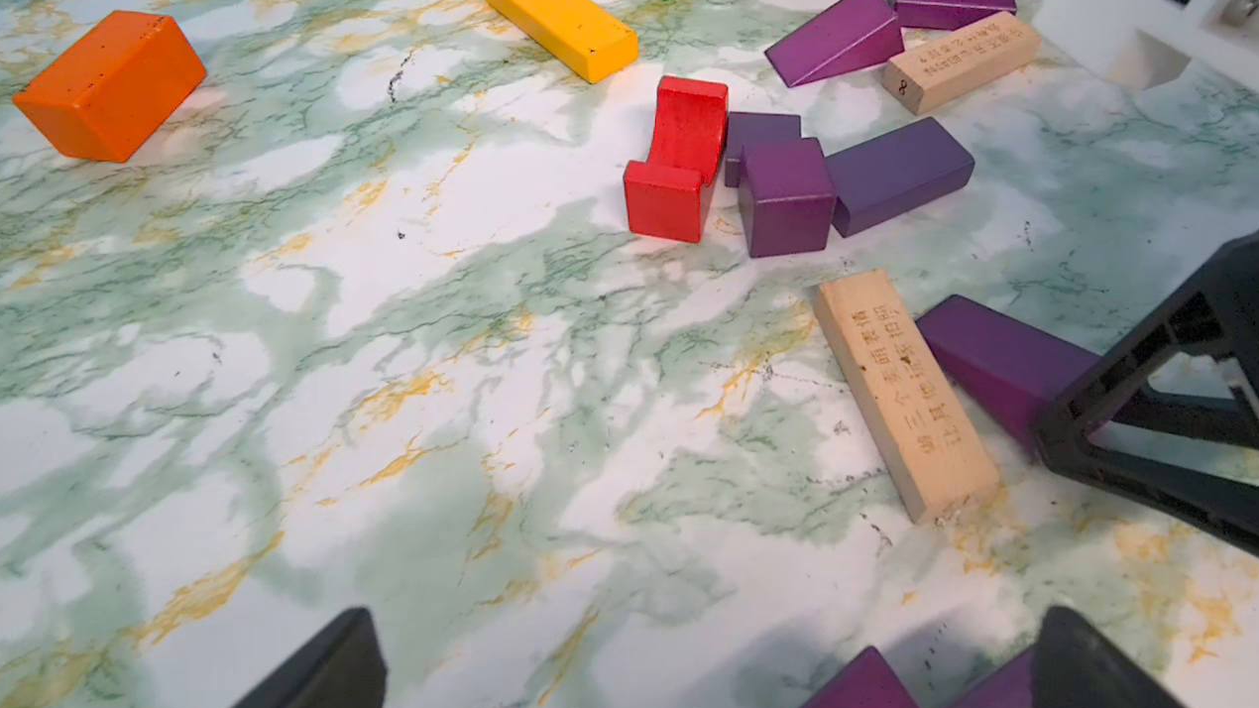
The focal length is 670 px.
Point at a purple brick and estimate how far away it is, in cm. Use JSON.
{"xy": [909, 167], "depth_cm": 26.4}
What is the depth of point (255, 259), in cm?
25.2
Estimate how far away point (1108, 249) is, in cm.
25.8
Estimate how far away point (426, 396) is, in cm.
21.9
